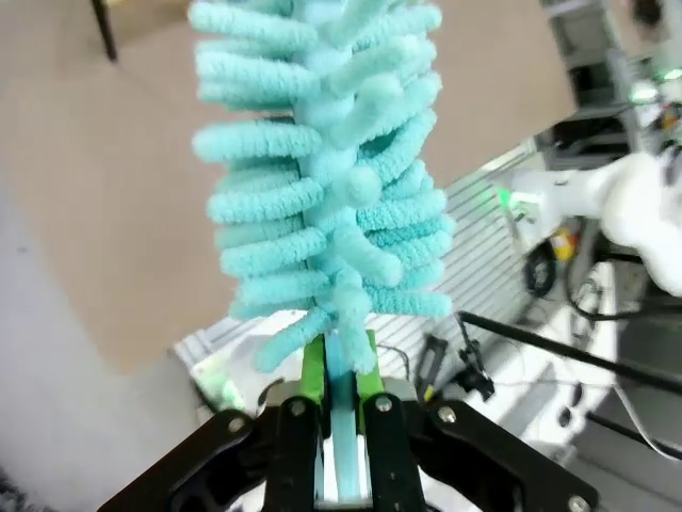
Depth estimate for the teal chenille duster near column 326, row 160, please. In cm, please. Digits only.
10.2
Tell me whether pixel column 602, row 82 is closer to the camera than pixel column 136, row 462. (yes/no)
no
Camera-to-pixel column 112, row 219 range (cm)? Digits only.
45.6
